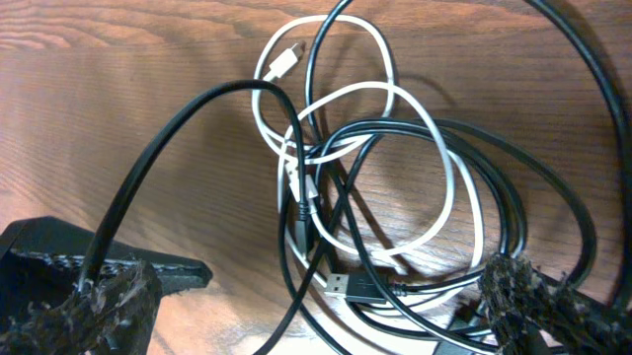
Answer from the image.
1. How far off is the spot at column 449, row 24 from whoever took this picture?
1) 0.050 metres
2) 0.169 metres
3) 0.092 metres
2)
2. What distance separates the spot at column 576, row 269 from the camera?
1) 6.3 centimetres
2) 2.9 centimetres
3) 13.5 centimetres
3)
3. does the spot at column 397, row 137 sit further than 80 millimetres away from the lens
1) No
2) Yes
2)
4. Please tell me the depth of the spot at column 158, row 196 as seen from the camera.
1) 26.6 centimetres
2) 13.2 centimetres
1)
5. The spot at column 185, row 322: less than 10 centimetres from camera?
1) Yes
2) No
2)
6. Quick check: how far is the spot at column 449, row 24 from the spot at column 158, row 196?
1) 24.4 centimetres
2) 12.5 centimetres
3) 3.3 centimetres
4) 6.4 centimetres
1)
